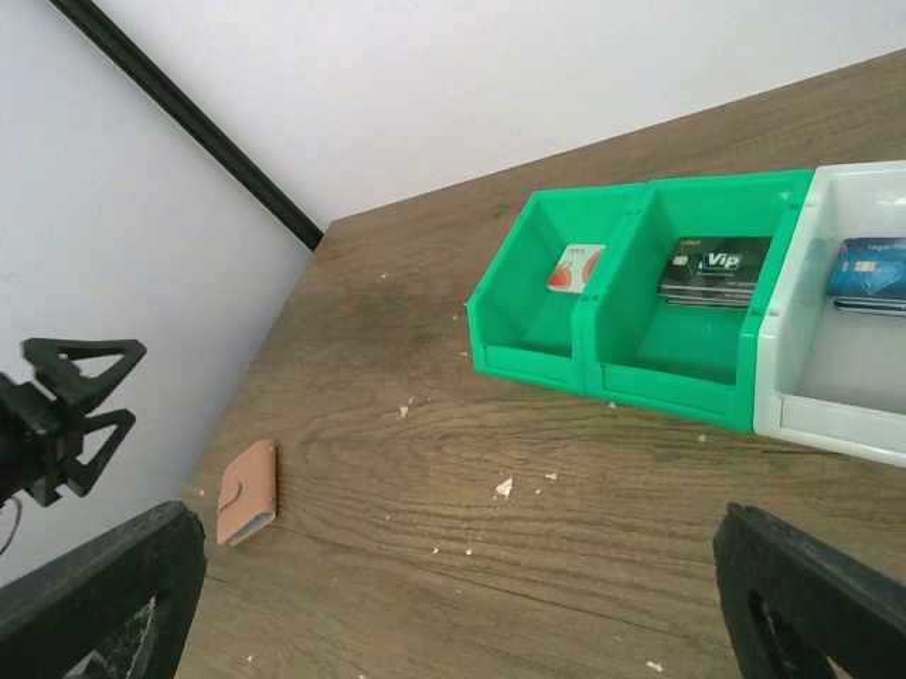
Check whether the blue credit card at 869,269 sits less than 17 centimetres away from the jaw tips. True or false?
false

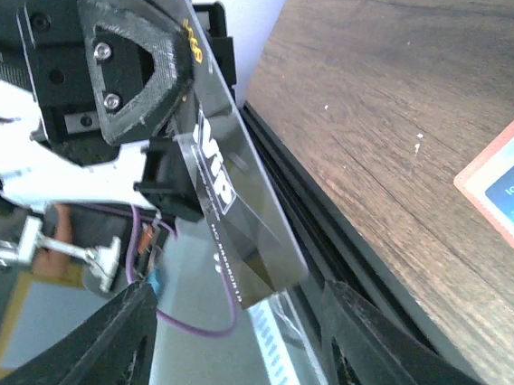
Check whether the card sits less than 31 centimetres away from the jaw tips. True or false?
true

